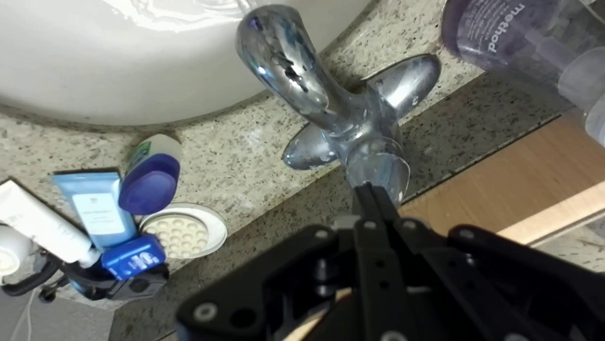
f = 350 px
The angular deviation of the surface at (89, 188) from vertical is 76°.
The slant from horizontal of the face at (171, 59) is 32°.
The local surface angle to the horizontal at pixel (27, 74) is 34°.
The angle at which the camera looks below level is 47°.
